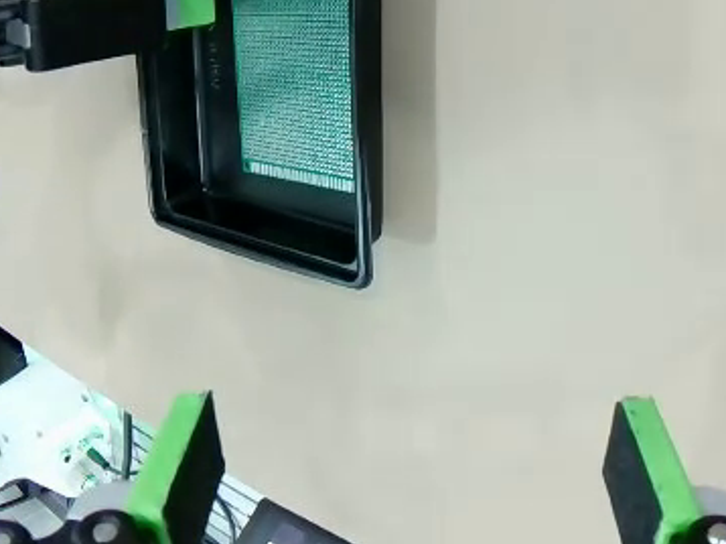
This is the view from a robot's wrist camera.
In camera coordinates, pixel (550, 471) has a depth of 12.2 in.
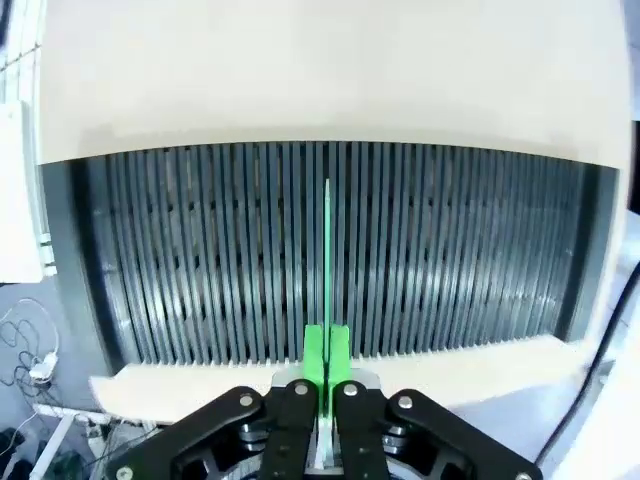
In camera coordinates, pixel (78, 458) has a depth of 57.1 in.
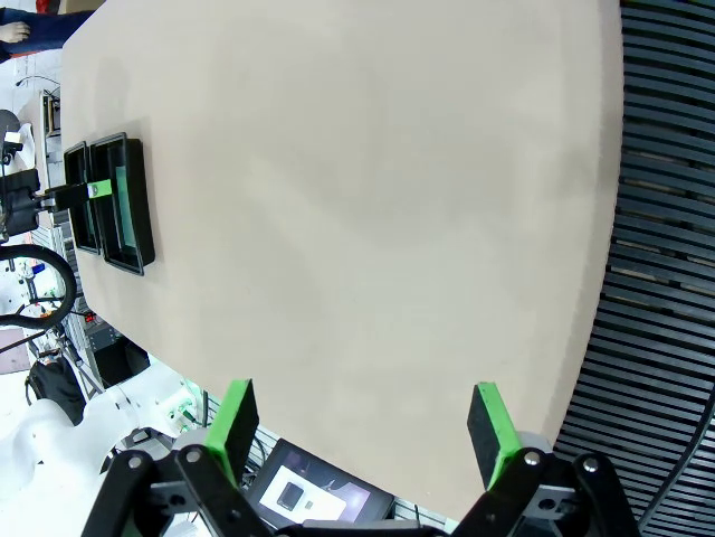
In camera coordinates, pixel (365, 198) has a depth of 11.2 in.
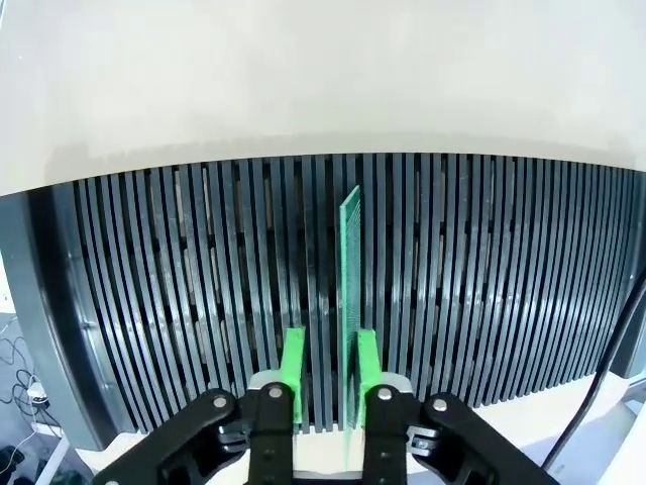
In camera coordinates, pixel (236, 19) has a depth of 6.7 in.
